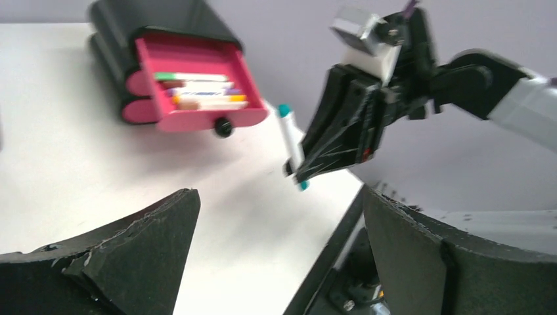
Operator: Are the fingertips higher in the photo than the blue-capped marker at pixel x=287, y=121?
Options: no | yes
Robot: no
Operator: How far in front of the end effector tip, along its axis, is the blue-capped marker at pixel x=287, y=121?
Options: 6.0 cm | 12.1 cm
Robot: 12.1 cm
